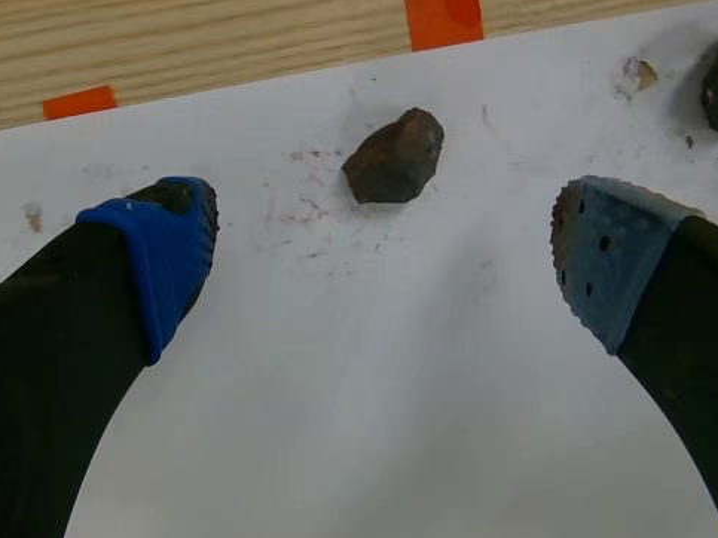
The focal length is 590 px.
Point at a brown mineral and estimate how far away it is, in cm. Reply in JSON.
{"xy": [394, 155], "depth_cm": 14.5}
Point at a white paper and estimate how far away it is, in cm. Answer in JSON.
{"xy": [448, 396], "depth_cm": 17.6}
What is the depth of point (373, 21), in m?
0.16
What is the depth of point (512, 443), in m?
0.18
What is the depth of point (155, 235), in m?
0.10
